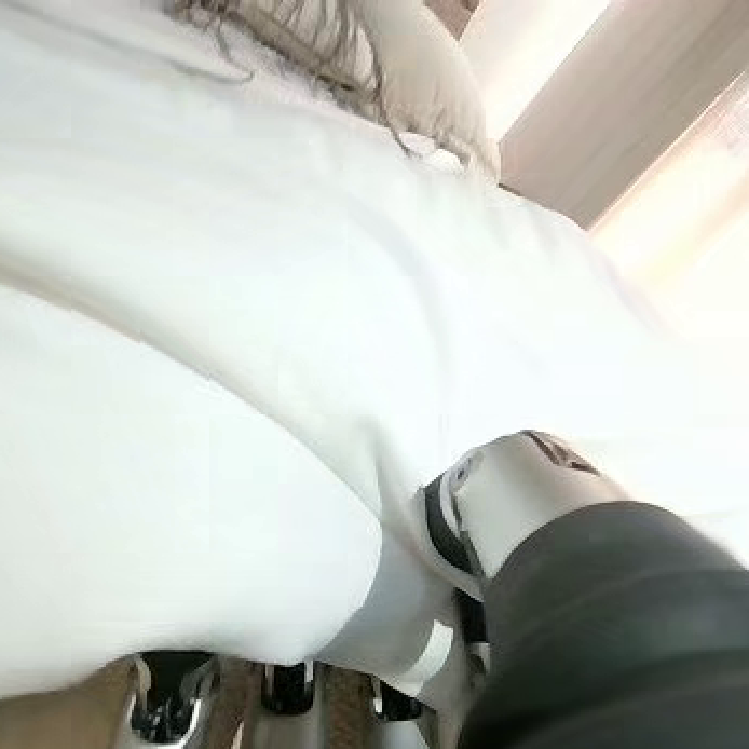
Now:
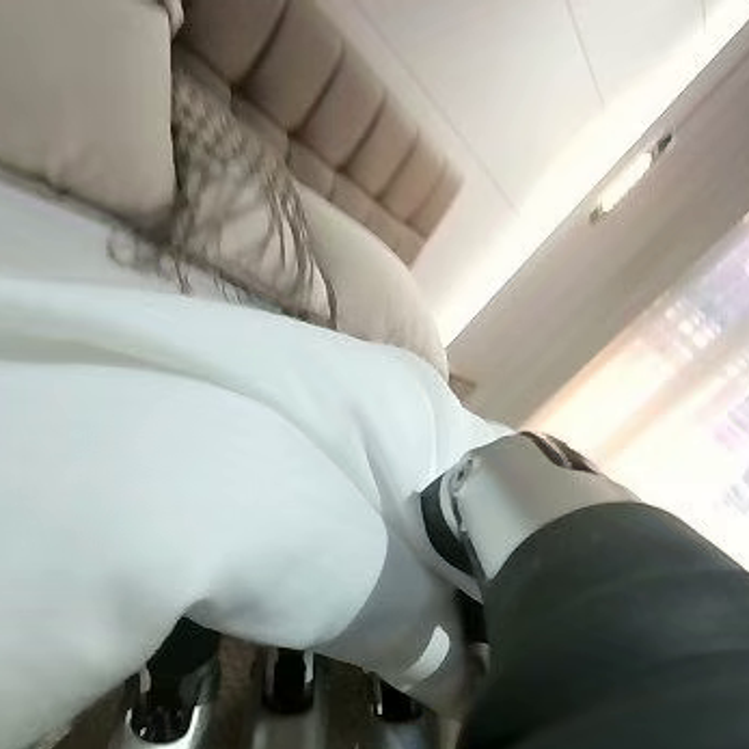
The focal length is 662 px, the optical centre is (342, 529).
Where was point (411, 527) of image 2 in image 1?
moved
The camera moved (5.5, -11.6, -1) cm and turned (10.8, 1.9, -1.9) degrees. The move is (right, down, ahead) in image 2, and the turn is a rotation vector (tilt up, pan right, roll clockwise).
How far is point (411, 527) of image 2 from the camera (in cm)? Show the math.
Same point in image 1: it moved, so can't triangulate
Depth by eye ≈ 11.5 cm
